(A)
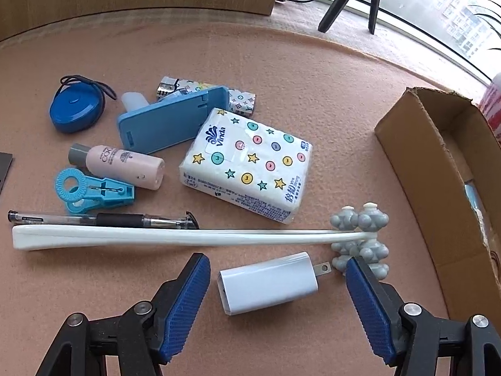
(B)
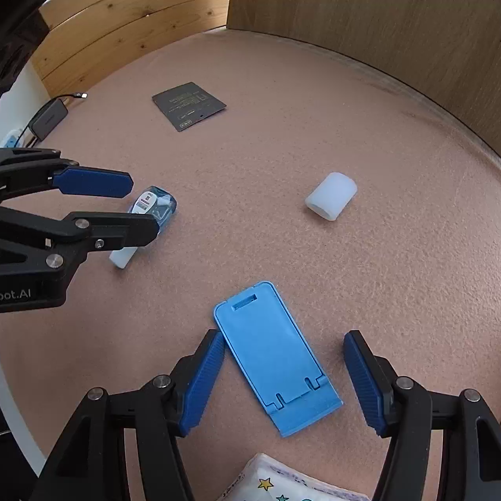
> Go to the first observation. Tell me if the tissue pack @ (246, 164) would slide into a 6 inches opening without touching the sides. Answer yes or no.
Yes.
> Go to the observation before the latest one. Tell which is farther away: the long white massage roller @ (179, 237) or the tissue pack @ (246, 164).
tissue pack
